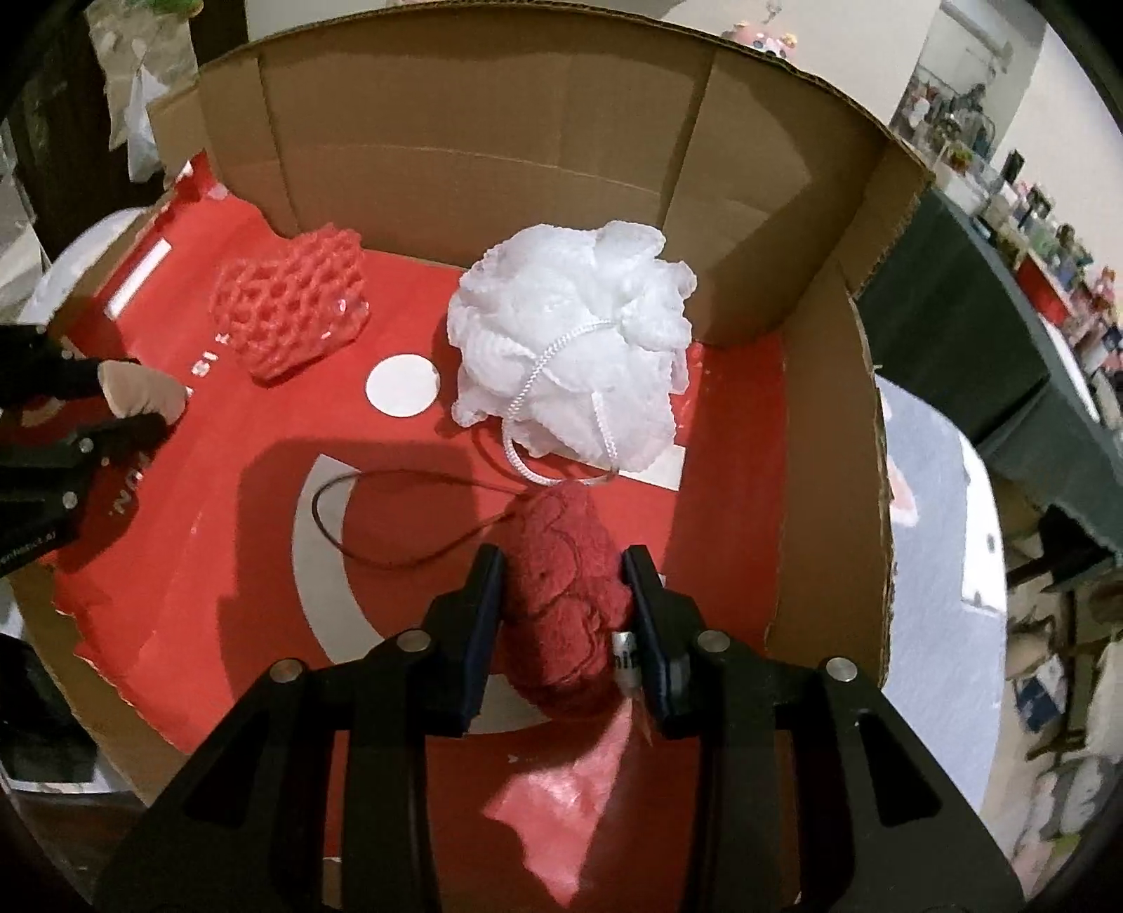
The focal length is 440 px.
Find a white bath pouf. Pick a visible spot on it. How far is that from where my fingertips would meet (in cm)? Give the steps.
Where the fingertips would meet: pixel (561, 567), depth ≈ 12.9 cm
White bath pouf: pixel (572, 351), depth ≈ 12.4 cm
Forward = object depth − fingertip depth = 12.4 − 12.9 = -0.5 cm
Right of the fingertips ≈ 0.3 cm
Down from the fingertips ≈ -6.5 cm
Total distance = √(forward² + right² + down²) = √((-0.5)² + 0.3² + (-6.5)²) = 6.5 cm
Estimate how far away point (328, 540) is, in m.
0.137
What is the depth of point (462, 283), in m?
0.148
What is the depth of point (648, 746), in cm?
11.6
